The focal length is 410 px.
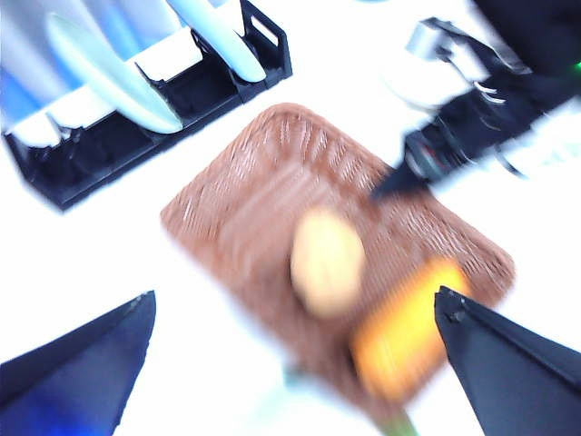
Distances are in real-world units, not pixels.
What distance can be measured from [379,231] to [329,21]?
1.381 feet

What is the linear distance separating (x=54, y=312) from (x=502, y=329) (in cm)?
56.0

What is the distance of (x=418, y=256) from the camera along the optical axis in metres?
0.472

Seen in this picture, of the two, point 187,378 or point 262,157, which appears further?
point 262,157

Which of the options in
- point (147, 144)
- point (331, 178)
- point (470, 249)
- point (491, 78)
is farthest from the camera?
point (147, 144)

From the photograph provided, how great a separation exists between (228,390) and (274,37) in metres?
0.531

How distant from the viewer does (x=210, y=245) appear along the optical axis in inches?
20.11

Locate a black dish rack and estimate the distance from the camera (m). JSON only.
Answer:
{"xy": [100, 151], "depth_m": 0.602}

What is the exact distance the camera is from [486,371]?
8.2 centimetres

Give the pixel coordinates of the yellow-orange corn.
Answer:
[408,328]

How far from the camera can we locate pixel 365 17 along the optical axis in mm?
707

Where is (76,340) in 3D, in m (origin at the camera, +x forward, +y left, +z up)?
(0.081, 0.043, -0.024)

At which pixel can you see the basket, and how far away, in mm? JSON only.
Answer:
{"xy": [273, 182], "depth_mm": 538}

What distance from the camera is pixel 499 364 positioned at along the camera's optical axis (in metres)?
0.084

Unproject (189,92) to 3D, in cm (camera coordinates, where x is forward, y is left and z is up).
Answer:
(64.1, 16.8, 19.6)

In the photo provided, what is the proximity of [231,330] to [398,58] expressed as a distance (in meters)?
0.476

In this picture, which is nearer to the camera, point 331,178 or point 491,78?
point 491,78

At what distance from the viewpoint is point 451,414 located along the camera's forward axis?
3.80 inches

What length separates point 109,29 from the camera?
663mm

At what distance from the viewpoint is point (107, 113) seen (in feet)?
2.184

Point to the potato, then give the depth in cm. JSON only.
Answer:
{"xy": [327, 259], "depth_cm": 41.2}
